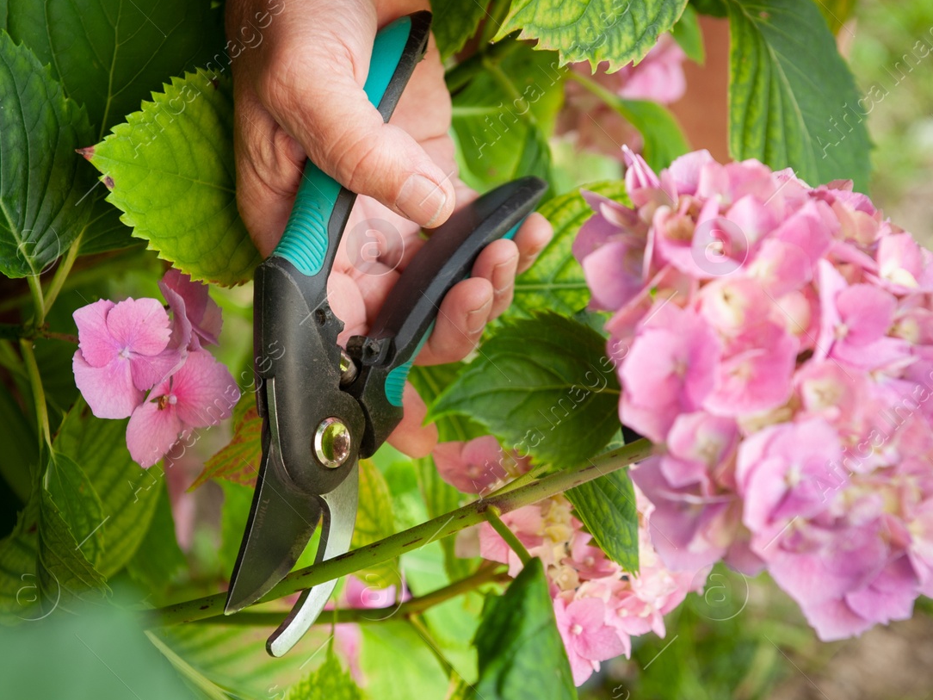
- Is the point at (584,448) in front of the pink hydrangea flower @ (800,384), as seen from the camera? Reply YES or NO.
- NO
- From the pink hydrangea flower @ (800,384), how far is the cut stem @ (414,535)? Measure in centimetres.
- ~14.0 centimeters
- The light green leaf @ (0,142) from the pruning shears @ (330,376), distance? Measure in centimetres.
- ~13.6 centimeters
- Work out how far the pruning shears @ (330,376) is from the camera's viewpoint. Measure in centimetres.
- ~45.0 centimeters
